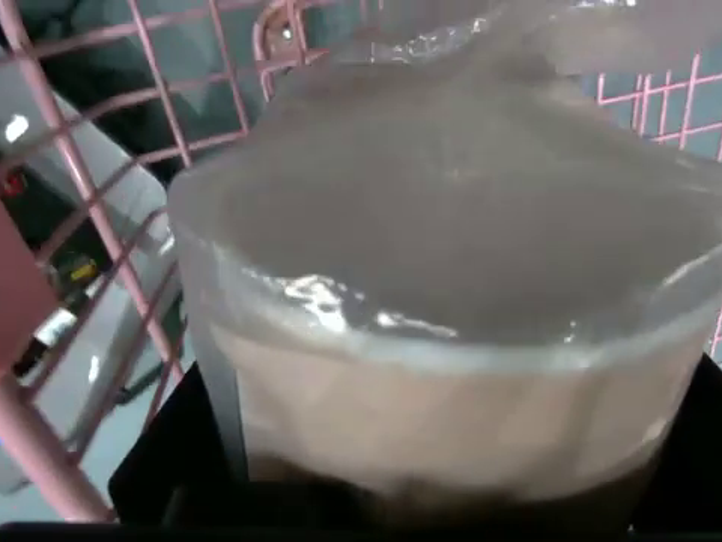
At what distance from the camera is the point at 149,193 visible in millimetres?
581

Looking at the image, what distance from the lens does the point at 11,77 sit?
0.506m

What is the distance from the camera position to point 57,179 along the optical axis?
56.2cm

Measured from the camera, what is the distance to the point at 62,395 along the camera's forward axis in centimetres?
64.7

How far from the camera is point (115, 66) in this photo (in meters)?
0.660

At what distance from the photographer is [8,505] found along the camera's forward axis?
1027 millimetres
